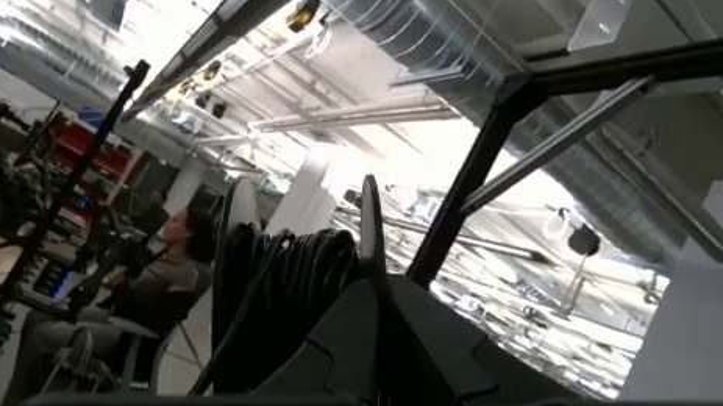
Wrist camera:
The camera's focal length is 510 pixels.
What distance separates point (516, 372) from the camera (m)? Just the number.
0.064
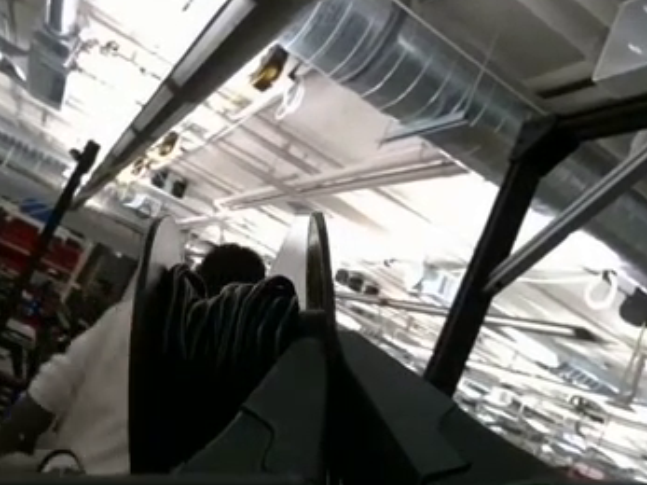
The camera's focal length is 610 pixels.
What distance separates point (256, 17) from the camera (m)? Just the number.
1.992
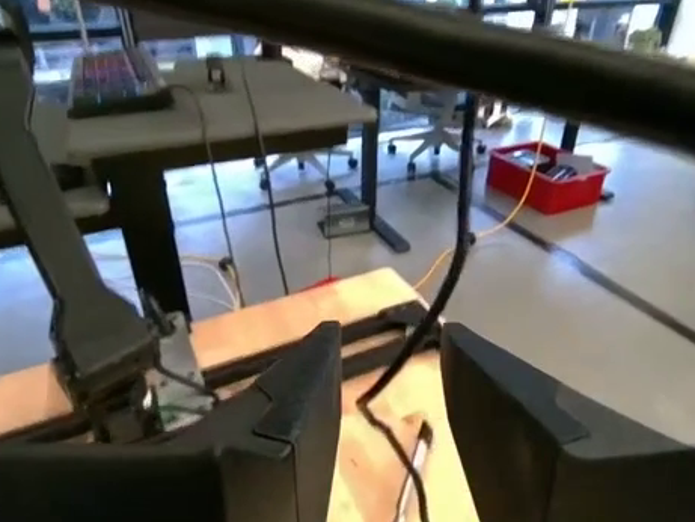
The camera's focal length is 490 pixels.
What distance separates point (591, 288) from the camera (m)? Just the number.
2.038
